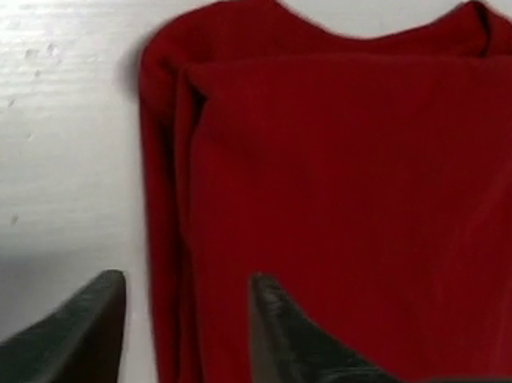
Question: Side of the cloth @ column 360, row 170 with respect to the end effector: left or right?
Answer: right

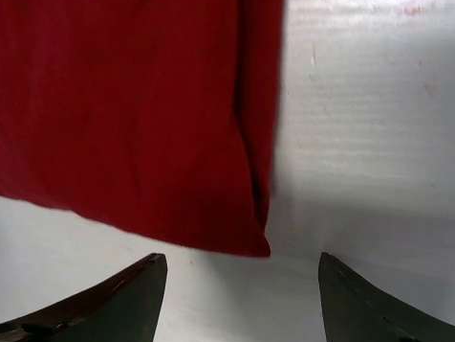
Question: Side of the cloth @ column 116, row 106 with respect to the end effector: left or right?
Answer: left

